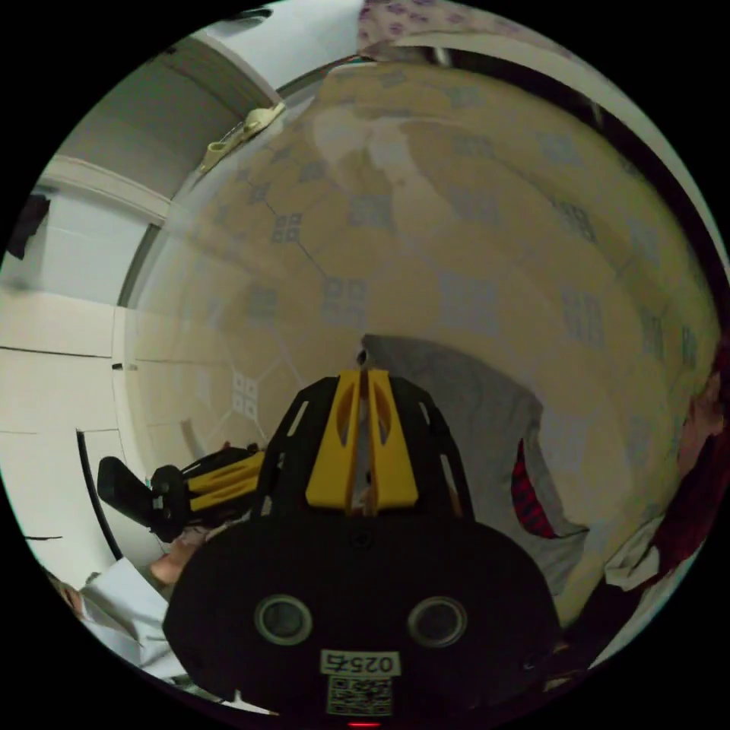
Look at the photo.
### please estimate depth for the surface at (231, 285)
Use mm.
approx. 380 mm

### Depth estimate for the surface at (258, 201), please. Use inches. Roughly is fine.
approx. 15 in

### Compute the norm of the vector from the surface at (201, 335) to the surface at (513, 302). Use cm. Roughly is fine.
approx. 59 cm

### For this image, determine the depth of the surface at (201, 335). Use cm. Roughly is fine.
approx. 42 cm

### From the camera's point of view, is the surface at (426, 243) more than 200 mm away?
yes

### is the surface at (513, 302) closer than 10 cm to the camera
no

